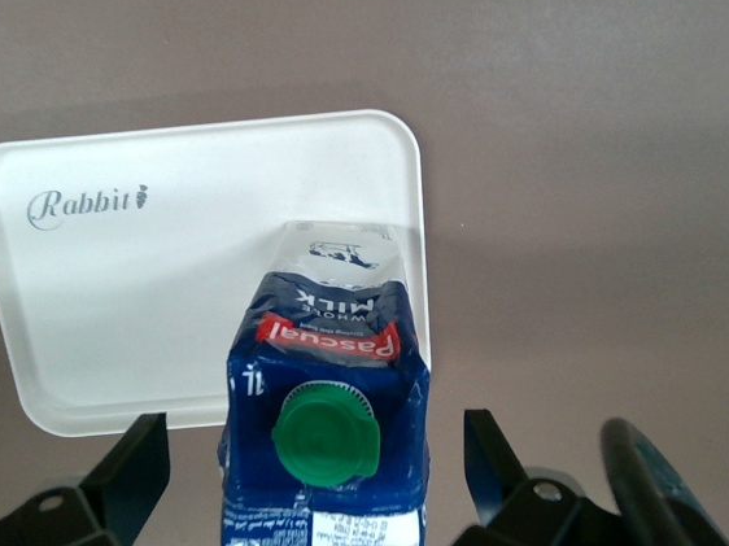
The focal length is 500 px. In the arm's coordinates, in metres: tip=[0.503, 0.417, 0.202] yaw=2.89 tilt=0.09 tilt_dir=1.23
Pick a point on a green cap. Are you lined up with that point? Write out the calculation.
Green cap: pixel (327, 435)
Where the gripper would land: (316, 419)
Error right in the picture ≈ 0.004 m
Error up in the picture ≈ -0.004 m
Picture right, in the arm's axes = (cos(yaw), sin(yaw)) = (cos(2.89), sin(2.89)) = (-0.969, 0.249)
Picture up, in the arm's axes = (-sin(yaw), cos(yaw)) = (-0.249, -0.969)
Move = error right * picture right + error up * picture up = 0.004 * (-0.969, 0.249) + (-0.004) * (-0.249, -0.969) = (-0.003, 0.005) m
Goal = tip + move = (0.503, 0.417) + (-0.003, 0.005) = (0.500, 0.422) m
Distance to move = sqrt((-0.003)^2 + 0.005^2) = 0.006 m
Lined up (within 0.02 m)? 0.006 < 0.02, so yes
